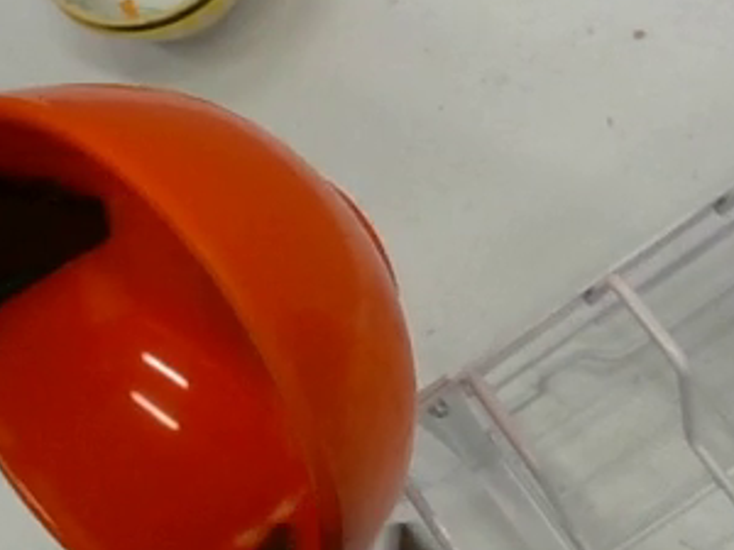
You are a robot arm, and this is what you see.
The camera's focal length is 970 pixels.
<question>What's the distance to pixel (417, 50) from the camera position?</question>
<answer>0.522 m.</answer>
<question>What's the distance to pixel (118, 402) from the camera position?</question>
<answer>0.213 m.</answer>
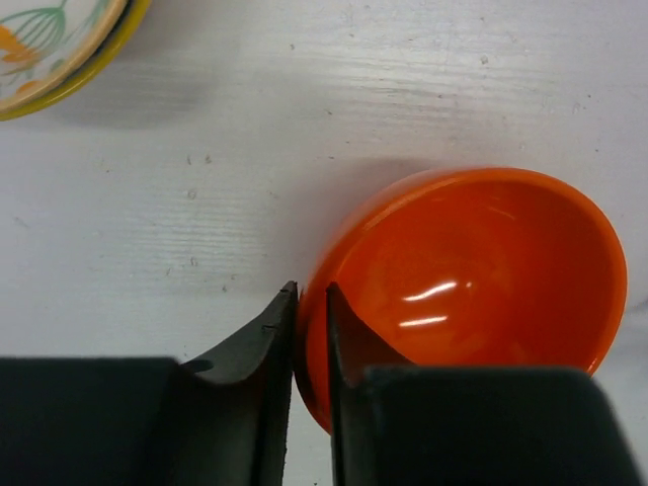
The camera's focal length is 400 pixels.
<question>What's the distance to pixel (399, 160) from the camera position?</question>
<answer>0.166 m.</answer>
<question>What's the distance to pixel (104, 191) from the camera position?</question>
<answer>0.163 m.</answer>
